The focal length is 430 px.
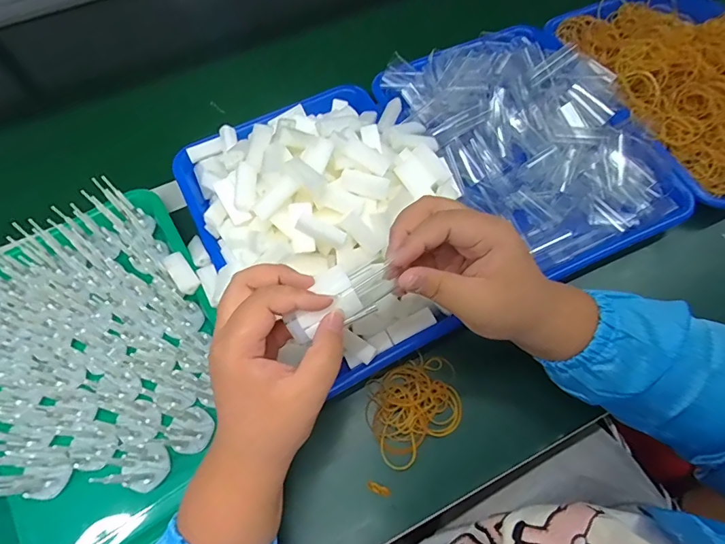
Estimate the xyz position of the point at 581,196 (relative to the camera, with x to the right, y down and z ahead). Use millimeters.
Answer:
(229, -79, 449)

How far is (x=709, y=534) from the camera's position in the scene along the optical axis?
9.36 inches

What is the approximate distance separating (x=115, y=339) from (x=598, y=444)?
0.533 m

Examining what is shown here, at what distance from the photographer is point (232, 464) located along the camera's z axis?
0.279 metres

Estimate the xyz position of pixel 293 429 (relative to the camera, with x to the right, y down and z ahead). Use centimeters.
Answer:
(-4.7, 10.7, 29.0)

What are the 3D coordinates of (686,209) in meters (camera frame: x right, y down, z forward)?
(0.337, -0.065, 0.445)

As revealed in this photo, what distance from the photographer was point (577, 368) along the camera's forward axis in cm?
33.5

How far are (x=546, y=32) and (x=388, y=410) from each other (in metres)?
0.503

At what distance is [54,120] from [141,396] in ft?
1.586

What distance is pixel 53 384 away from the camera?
0.387 meters

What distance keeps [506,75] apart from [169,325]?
452mm

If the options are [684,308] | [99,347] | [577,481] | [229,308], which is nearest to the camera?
[229,308]

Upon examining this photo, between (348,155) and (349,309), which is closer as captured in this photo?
(349,309)

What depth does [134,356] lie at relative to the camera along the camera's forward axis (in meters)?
0.401

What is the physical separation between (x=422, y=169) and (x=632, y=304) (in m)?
0.216

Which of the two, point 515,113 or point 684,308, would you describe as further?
point 515,113

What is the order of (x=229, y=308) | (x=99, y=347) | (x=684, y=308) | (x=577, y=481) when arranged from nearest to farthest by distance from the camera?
(x=229, y=308), (x=684, y=308), (x=99, y=347), (x=577, y=481)

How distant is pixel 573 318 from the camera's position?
0.327 metres

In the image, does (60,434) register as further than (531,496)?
No

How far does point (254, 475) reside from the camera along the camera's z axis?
0.284 metres

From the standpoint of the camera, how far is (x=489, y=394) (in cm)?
40.7

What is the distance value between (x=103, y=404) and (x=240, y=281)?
19.8 cm

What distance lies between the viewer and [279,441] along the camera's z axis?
28.7 cm
